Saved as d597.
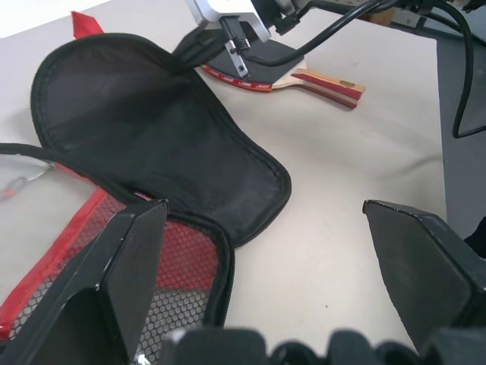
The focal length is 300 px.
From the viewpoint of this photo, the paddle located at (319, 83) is 39.8 cm away.
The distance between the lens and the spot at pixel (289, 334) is 19.9 cm.
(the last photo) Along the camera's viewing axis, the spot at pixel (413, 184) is 30.9 cm out.
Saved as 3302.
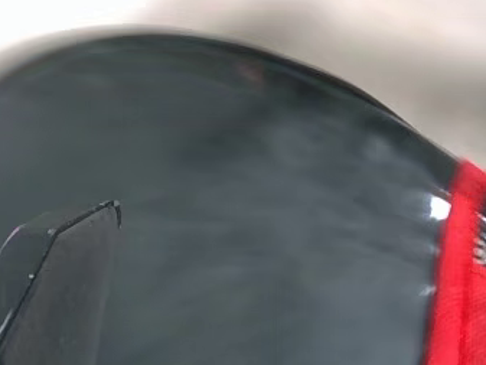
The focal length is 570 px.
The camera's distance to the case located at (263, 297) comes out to 17.9 cm.
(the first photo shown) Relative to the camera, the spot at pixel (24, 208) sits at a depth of 23.2 cm.
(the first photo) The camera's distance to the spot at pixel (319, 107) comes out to 38.5 cm.
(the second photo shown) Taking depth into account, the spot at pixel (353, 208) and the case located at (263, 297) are 5.8 cm apart.
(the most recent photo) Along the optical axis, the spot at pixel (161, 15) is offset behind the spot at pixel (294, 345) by 12.2 cm.
